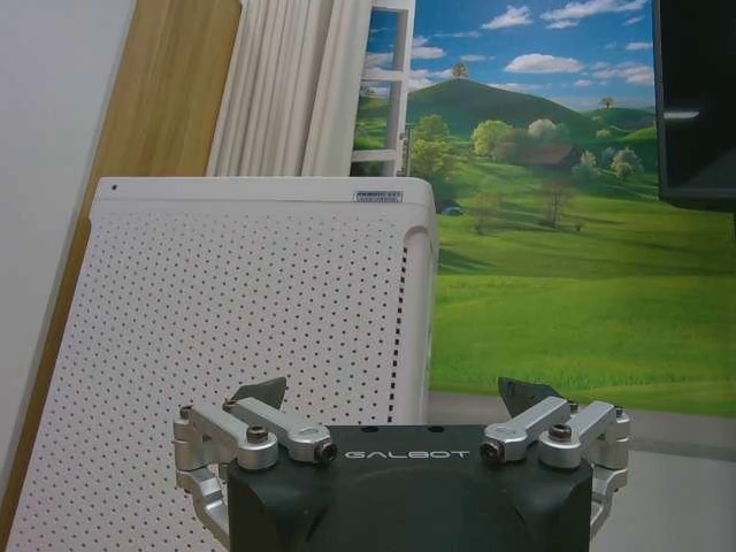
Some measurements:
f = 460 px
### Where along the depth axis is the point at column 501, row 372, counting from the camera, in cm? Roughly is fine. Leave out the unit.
106

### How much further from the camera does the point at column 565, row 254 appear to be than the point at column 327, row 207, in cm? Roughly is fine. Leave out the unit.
44

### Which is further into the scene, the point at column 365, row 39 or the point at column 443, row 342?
point at column 365, row 39

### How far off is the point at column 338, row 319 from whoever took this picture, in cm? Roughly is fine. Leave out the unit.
61

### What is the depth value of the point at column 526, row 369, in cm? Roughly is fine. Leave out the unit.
105

